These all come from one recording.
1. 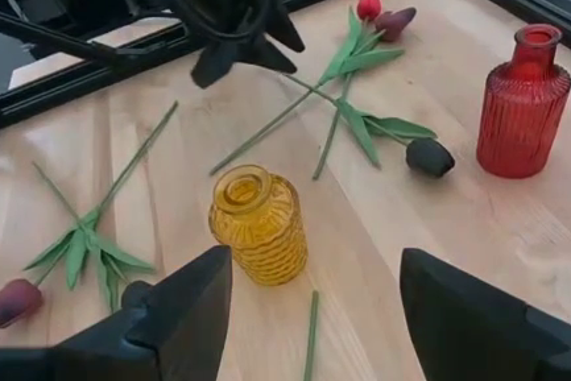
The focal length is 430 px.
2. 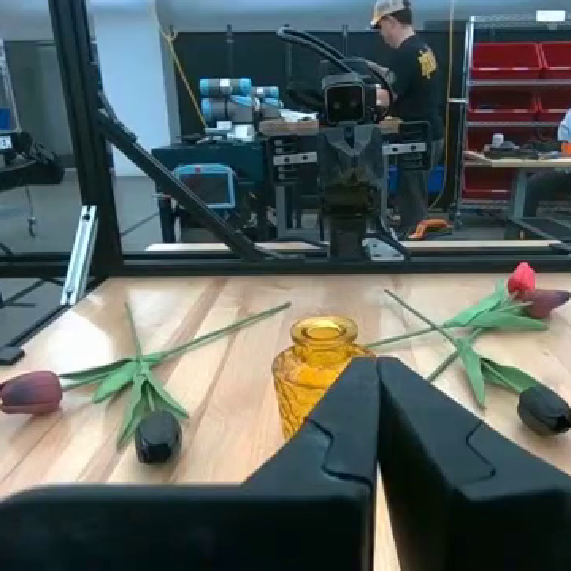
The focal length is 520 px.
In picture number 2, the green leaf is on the left.
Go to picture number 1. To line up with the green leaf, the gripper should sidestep left.
